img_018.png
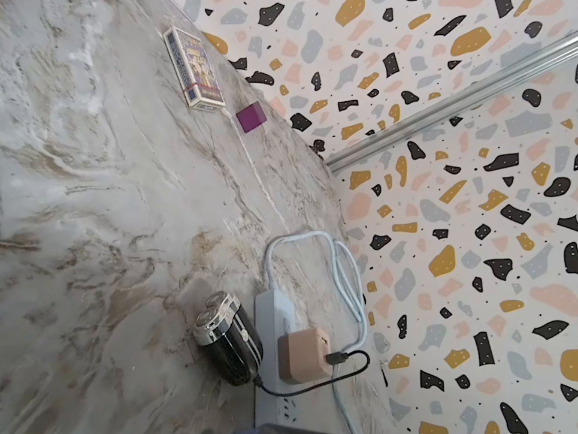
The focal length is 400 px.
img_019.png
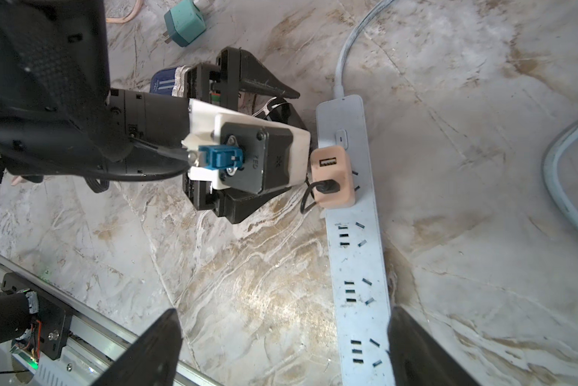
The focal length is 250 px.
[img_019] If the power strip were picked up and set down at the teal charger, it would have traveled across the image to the left.
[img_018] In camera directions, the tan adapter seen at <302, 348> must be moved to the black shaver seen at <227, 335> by 7.0 centimetres left, 2.4 centimetres up and 5.0 centimetres back.
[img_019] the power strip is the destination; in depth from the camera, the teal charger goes closer
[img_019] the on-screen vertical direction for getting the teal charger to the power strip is down
